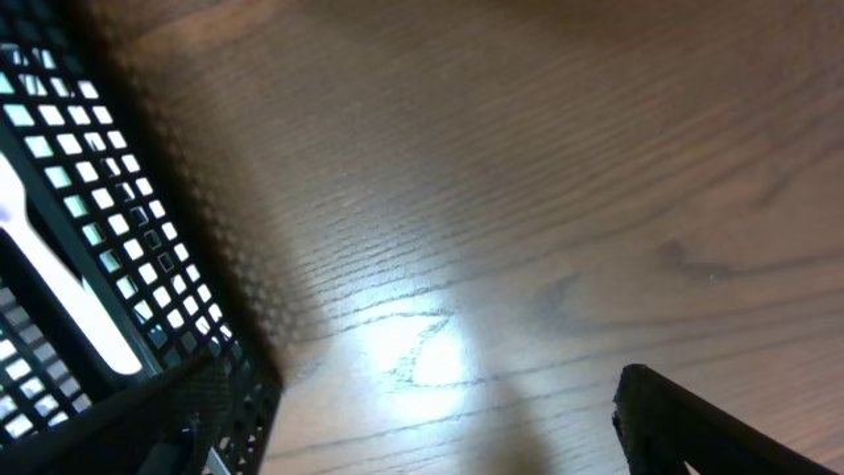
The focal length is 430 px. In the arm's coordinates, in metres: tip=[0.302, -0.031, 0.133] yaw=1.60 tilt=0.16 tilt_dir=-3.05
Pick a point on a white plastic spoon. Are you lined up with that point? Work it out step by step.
White plastic spoon: at (83, 305)
Where the gripper would land: (422, 228)
Error right in the image ≈ -0.195 m
Error up in the image ≈ -0.045 m
Image right, in the arm's axes = (cos(yaw), sin(yaw)) = (cos(1.60), sin(1.60)) = (-0.029, 1.000)
Image up, in the arm's axes = (-sin(yaw), cos(yaw)) = (-1.000, -0.029)
Move = error right × image right + error up × image up = -0.195 × (-0.029, 1.000) + (-0.045) × (-1.000, -0.029) = (0.051, -0.194) m
Target = tip + move = (0.302, -0.031) + (0.051, -0.194) = (0.353, -0.225) m
Length of the move = √(0.051² + (-0.194)²) = 0.201 m
Lined up (within 0.02 m)? 0.201 ≥ 0.02, so no
